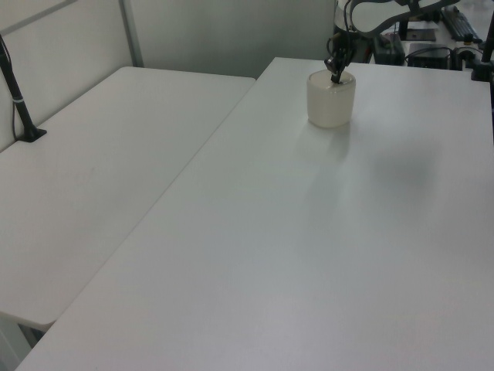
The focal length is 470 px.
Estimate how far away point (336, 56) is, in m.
1.27
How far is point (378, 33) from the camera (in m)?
1.07
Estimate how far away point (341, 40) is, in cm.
124.1
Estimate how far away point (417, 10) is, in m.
0.99
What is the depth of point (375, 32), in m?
1.07
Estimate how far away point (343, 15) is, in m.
1.19
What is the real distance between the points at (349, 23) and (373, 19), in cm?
15.3
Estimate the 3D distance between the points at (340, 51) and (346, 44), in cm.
3.0
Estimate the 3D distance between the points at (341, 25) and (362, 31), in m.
0.14
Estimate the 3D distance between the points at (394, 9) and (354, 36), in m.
0.22
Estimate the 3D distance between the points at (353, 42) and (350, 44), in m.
0.01
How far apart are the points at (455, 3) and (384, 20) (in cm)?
14.5
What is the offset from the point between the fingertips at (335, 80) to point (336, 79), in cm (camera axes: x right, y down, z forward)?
-0.1, -0.1, -1.7
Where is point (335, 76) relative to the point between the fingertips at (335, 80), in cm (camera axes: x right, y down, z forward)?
-0.5, -0.5, -2.7
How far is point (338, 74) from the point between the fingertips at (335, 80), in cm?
3.3
